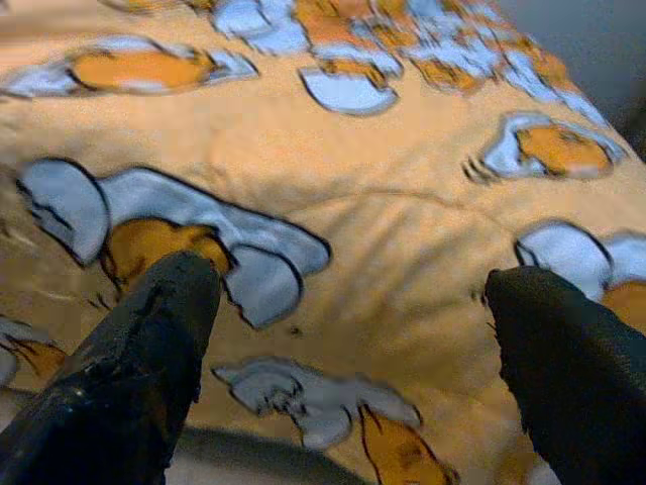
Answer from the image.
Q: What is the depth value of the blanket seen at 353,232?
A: Around 0.398m.
